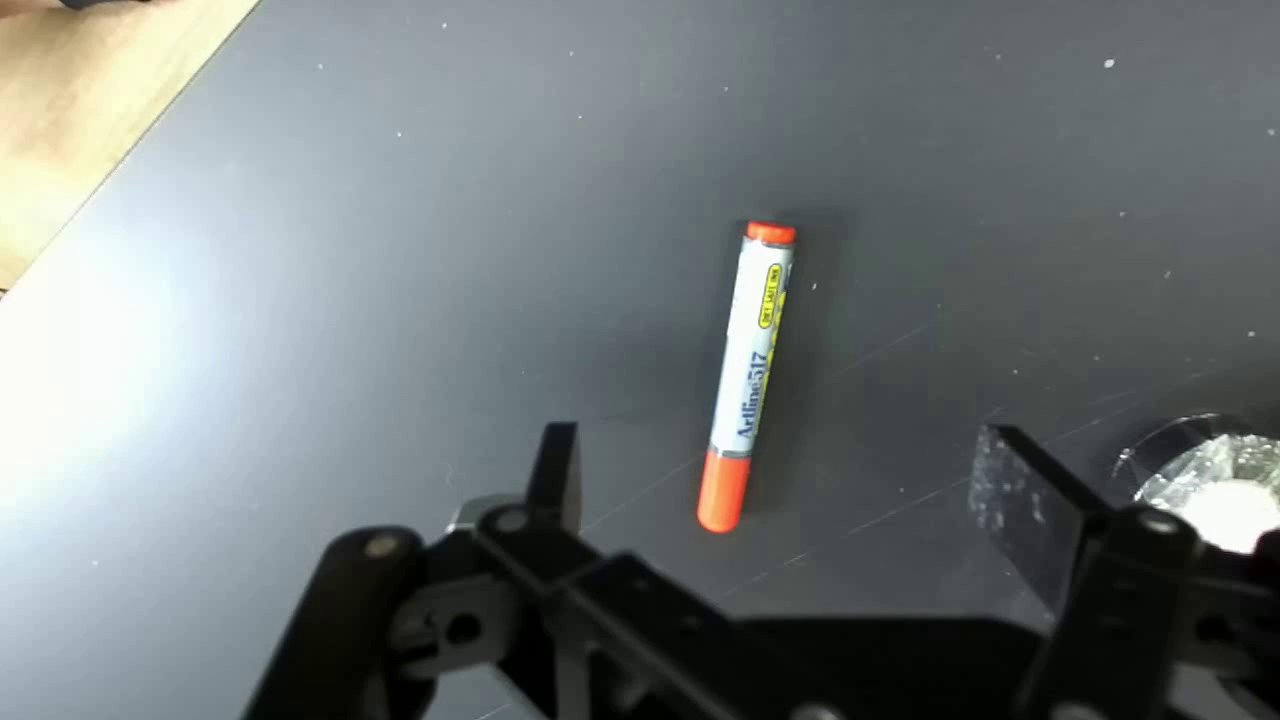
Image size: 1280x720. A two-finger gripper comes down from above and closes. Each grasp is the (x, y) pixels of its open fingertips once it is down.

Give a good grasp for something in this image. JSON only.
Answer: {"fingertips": [[693, 373], [791, 388]]}

